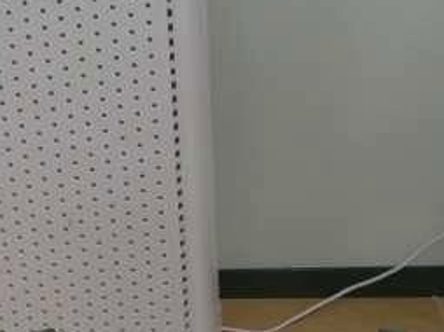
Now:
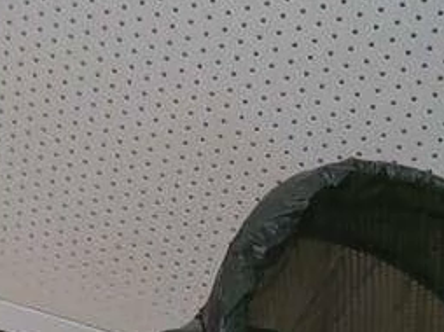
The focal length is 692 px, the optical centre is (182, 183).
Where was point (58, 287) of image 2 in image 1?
out of view
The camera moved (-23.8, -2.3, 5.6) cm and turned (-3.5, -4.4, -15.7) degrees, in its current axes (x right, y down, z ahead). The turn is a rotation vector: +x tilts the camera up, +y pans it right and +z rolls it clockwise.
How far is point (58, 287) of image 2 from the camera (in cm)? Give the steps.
Match in image 1: out of view, so can't triangulate
Depth by eye: about 81.8 cm
